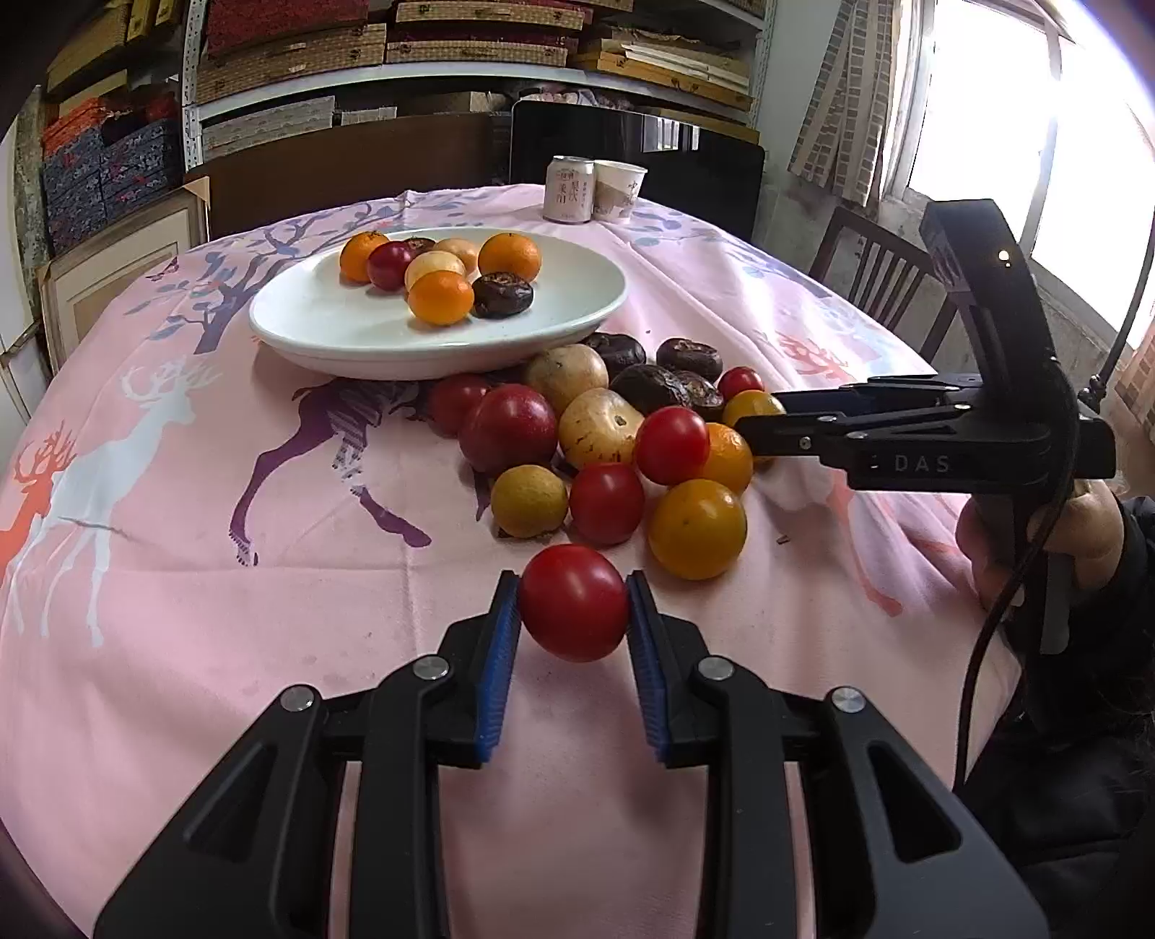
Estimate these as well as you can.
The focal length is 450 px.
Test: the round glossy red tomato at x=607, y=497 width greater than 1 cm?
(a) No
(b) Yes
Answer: (b) Yes
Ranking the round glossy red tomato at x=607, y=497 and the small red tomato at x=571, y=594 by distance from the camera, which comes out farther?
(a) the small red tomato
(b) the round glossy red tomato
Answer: (b) the round glossy red tomato
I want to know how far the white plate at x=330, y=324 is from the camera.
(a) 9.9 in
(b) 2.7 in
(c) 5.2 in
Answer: (a) 9.9 in
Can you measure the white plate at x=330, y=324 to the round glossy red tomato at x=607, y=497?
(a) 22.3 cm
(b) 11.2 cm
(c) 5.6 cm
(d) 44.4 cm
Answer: (a) 22.3 cm
